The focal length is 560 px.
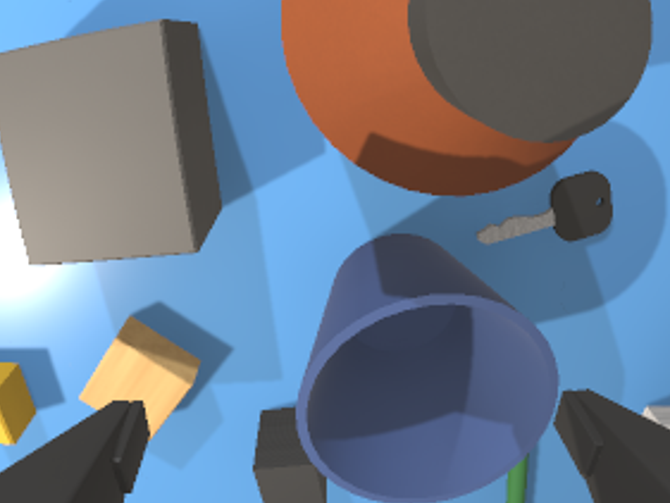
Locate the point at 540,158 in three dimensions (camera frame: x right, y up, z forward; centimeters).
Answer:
(3.9, 1.7, 10.1)

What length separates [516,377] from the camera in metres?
0.175

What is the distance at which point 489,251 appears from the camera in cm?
22.0

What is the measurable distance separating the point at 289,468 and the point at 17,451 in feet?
0.537

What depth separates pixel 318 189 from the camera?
0.209m

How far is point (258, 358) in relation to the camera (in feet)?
0.774

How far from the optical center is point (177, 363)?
222 mm

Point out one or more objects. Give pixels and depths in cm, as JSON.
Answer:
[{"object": "bottle", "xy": [487, 13], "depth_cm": 5.8}, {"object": "block", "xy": [108, 144], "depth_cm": 15.2}, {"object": "key", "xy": [563, 210], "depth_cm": 21.1}, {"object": "cup", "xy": [420, 377], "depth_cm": 21.6}]

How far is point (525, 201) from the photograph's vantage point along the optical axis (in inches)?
8.39

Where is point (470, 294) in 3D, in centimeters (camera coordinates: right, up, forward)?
(3.5, -1.1, 14.2)

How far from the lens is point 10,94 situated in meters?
0.145

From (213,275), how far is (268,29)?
9.8 cm

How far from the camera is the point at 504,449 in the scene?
0.552ft
